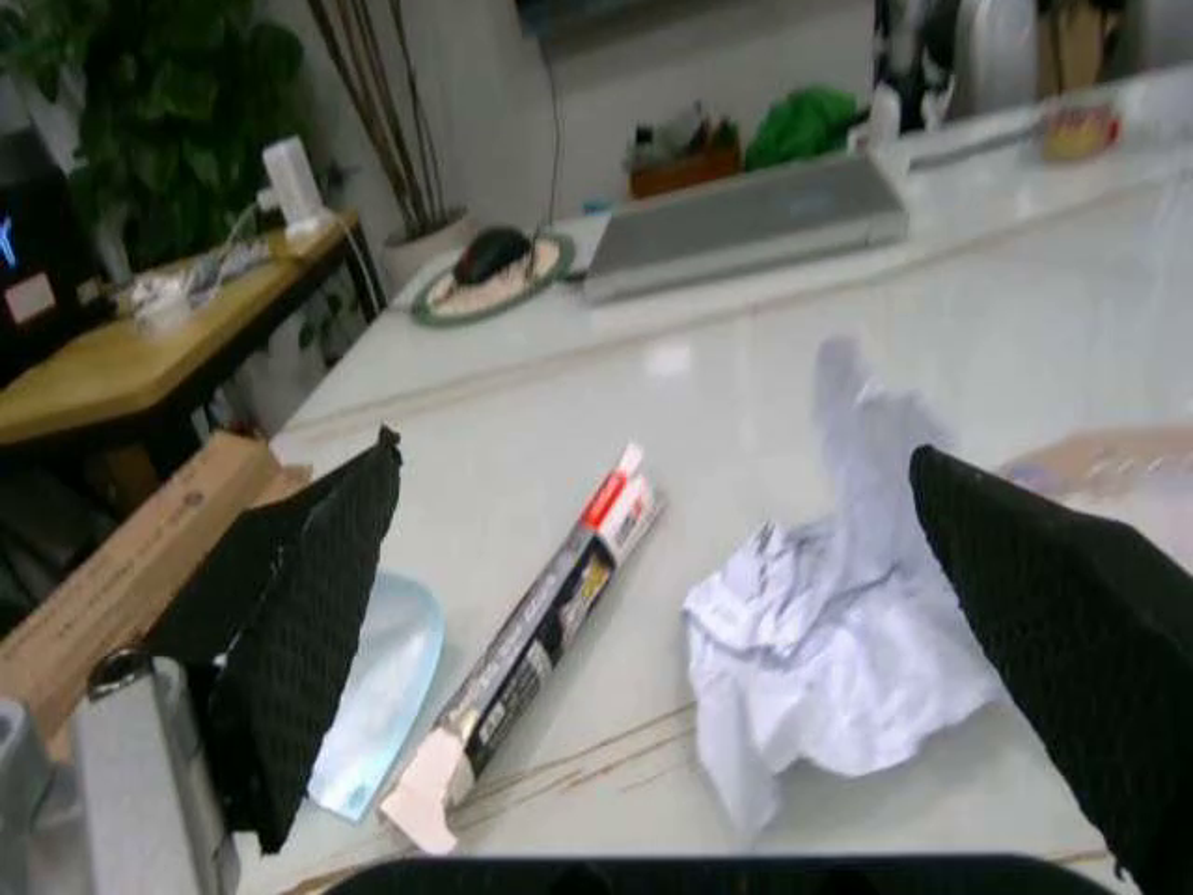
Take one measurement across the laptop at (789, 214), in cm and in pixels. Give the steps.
Actual span ≈ 30.6 cm
Endpoints: (595, 255), (896, 192)
Apparent span = √((896 − 595)² + (255 − 192)²) = 308 px
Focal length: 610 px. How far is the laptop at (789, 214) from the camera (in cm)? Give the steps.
Distance = focal length × actual span / apparent span = 610 × 30.6 / 308 = 60.6 cm
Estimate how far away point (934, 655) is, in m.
0.232
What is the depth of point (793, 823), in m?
0.227
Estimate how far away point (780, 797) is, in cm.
23.3
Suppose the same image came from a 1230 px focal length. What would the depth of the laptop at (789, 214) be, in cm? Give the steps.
Distance = focal length × actual span / apparent span = 1230 × 30.6 / 308 = 122.2 cm
